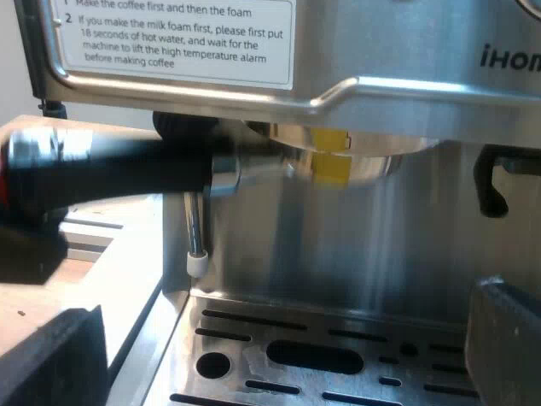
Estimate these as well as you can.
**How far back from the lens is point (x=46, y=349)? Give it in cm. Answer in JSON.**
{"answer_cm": 7.7}

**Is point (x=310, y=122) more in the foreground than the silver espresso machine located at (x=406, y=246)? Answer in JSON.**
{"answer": true}

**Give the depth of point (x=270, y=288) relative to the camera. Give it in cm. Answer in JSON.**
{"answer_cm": 34.2}

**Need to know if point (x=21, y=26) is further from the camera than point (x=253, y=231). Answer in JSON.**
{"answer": false}

